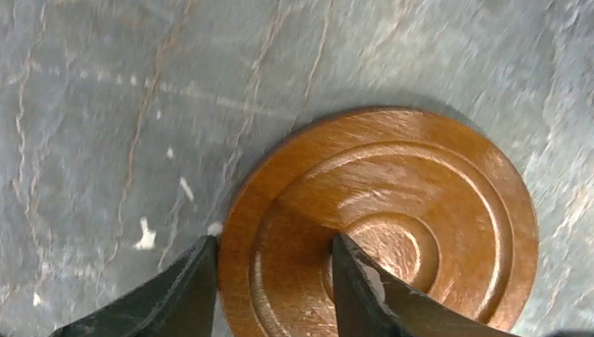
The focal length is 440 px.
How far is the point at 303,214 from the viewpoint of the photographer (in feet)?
0.479

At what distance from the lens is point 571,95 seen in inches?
5.92

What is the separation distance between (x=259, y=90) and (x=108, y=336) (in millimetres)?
90

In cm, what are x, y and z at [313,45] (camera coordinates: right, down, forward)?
(0.5, -3.8, 13.8)

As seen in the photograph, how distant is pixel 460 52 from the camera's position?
0.143 m

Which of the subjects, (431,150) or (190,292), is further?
(431,150)

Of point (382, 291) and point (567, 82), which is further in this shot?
point (567, 82)

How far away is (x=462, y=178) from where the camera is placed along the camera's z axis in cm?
14.7

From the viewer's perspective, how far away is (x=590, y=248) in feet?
0.544

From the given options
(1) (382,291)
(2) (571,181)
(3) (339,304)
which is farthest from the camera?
(2) (571,181)

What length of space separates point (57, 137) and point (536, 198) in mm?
164

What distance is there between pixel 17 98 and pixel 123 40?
3.8 cm

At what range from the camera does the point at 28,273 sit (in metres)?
0.146

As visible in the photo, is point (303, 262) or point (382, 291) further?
point (303, 262)

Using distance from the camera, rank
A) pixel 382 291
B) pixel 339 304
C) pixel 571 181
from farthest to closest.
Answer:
pixel 571 181 → pixel 339 304 → pixel 382 291

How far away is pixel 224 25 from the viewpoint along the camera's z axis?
134mm

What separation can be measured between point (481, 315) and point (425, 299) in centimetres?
8.2

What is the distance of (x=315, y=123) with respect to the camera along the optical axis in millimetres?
143

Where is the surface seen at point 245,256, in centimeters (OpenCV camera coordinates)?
(-1.7, 3.0, 14.7)

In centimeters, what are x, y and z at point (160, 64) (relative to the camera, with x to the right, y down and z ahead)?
(-4.2, -3.2, 13.5)

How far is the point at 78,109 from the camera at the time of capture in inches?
5.33

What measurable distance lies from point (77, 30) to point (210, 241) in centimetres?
7.5

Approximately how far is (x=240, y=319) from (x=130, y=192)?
58 mm
